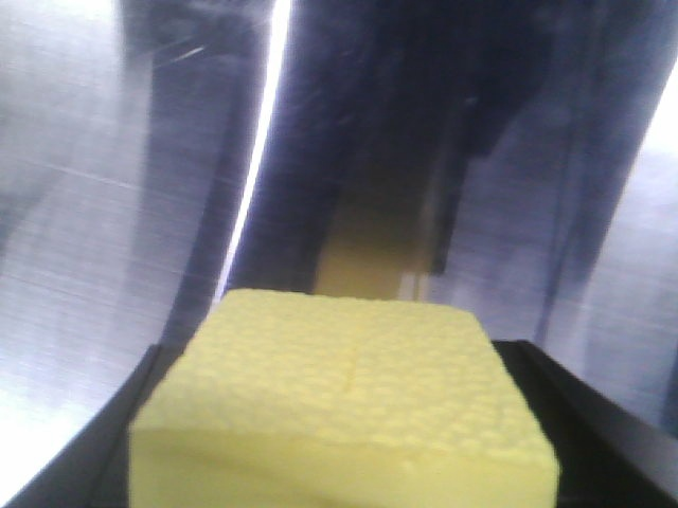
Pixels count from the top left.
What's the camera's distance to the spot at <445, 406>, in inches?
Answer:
2.8 inches
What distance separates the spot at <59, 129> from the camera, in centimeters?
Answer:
20.4 centimeters
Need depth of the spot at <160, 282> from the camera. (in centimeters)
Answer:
20.5 centimeters
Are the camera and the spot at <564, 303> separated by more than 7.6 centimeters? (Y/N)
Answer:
Y
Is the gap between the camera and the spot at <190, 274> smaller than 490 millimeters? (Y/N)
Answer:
Y
